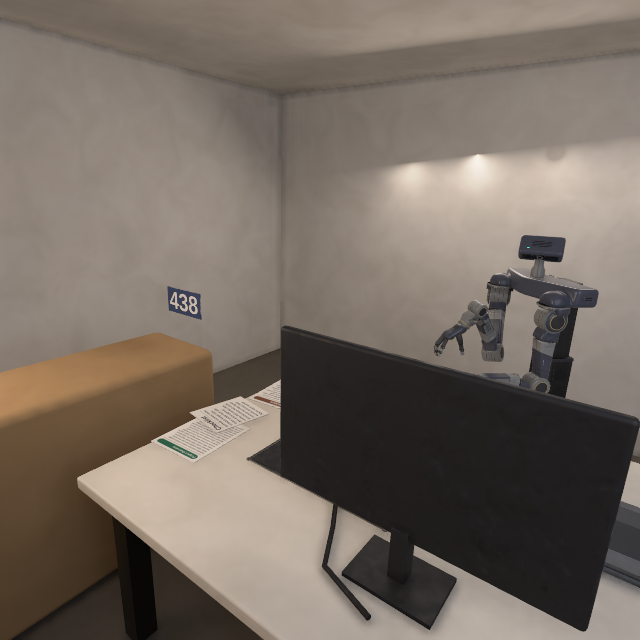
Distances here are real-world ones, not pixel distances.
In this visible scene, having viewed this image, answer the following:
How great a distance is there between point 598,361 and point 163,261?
3430mm

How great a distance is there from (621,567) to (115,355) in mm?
2153

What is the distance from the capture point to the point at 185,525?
4.602 ft

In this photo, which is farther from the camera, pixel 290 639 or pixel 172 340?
pixel 172 340

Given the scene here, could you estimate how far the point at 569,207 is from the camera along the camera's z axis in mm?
3160

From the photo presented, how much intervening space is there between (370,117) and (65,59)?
231.7 cm

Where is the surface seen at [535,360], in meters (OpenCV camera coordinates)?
(0.935, 0.176, 1.951)

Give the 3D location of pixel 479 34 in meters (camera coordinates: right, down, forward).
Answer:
(0.916, -1.640, 2.584)

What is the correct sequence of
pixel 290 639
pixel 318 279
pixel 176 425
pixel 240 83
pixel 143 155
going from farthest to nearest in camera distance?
1. pixel 318 279
2. pixel 240 83
3. pixel 143 155
4. pixel 176 425
5. pixel 290 639

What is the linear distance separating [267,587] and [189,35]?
2.99 meters

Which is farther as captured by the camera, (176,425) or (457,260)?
(457,260)

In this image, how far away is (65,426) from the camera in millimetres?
1786

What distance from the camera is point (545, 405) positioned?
892 millimetres

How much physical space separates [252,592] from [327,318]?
11.713 ft

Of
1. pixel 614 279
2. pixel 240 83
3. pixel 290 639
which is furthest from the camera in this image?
pixel 240 83

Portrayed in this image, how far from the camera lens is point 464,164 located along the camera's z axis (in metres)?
3.53

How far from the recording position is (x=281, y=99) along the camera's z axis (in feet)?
14.55

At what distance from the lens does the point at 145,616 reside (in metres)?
1.79

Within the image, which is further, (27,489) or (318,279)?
(318,279)

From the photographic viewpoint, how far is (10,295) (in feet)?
9.42

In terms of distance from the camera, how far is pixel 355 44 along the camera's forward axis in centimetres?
283.4

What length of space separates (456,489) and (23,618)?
1.86 meters

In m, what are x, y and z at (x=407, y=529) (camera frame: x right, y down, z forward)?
(0.226, 0.541, 1.162)
